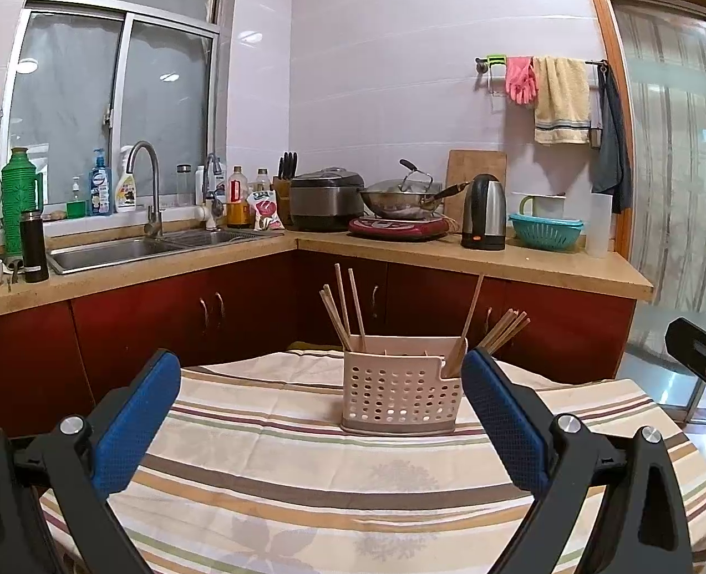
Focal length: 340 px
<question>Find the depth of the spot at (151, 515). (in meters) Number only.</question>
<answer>0.291</answer>
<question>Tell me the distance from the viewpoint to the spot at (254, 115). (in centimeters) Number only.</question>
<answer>156.9</answer>
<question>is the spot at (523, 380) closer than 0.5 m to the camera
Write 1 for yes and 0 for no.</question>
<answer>0</answer>
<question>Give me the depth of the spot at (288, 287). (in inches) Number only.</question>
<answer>46.7</answer>
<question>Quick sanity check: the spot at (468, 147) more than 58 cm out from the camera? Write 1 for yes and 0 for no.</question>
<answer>1</answer>
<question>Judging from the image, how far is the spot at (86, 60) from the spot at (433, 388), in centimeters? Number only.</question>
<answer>169.4</answer>
